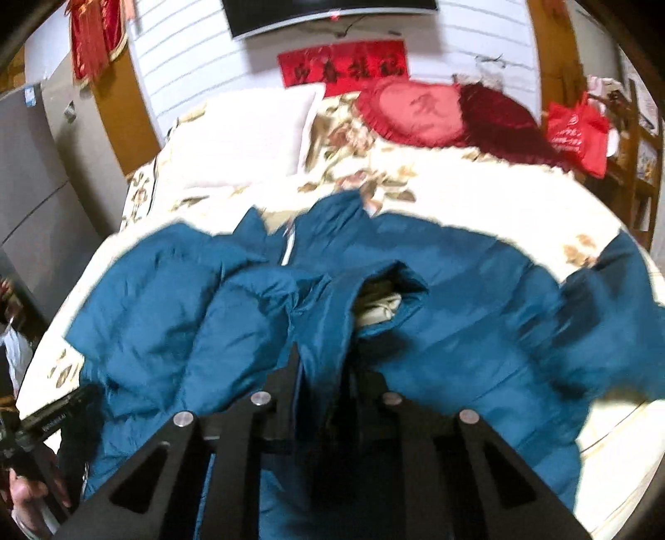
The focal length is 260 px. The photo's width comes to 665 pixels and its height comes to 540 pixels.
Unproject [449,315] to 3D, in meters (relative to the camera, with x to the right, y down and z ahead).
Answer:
(0.107, 0.026, 0.193)

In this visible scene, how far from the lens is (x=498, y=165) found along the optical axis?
468 millimetres

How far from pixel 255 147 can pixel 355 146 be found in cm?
33.2

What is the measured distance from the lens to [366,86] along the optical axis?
723mm

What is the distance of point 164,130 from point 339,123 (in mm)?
816

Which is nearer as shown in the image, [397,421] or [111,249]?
[397,421]

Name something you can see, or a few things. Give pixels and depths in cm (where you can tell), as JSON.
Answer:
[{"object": "big teal quilted puffer jacket", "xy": [437, 291], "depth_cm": 21.6}, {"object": "red banner", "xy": [343, 67], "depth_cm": 69.6}, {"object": "red bag", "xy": [576, 137]}, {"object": "red heart-shaped cushion", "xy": [412, 112], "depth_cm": 69.0}]

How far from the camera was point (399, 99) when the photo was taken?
69.2cm

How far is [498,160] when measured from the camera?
0.581m

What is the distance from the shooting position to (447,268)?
22.8 cm

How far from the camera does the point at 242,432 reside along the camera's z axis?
0.197 ft

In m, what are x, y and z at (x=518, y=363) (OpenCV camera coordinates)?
(0.140, 0.057, 0.134)

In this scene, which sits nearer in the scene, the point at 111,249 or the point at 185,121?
the point at 111,249

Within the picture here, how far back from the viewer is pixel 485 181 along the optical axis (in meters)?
0.411

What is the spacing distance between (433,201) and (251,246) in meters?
0.298

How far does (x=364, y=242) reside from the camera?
0.272 meters

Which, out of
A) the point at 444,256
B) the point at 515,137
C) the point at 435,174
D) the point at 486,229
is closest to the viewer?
the point at 444,256

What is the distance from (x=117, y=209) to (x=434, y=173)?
1.702 metres
